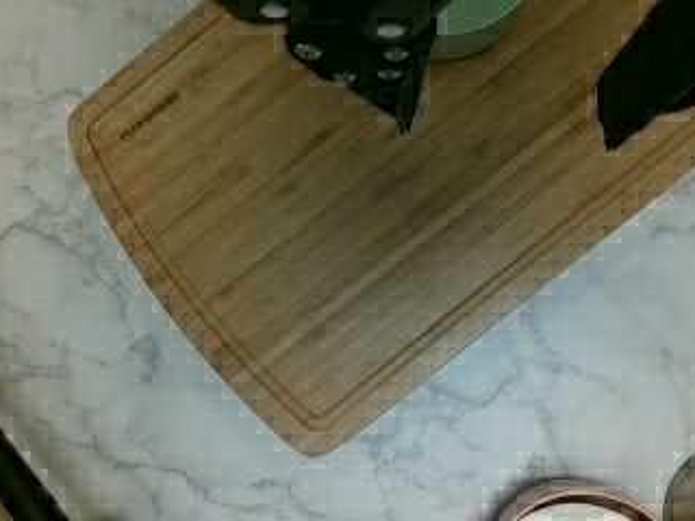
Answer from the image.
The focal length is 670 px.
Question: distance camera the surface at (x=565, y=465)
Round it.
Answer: Maybe 0.42 metres.

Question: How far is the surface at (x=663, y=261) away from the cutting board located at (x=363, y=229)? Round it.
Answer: It's about 0.20 metres.

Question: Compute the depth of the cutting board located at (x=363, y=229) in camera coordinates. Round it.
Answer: About 0.44 metres from the camera.

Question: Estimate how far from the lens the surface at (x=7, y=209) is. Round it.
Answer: It's about 0.49 metres away.

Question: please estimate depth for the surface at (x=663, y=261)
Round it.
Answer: That's 0.43 metres.

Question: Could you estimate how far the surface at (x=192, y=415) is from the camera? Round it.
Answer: Roughly 0.46 metres.

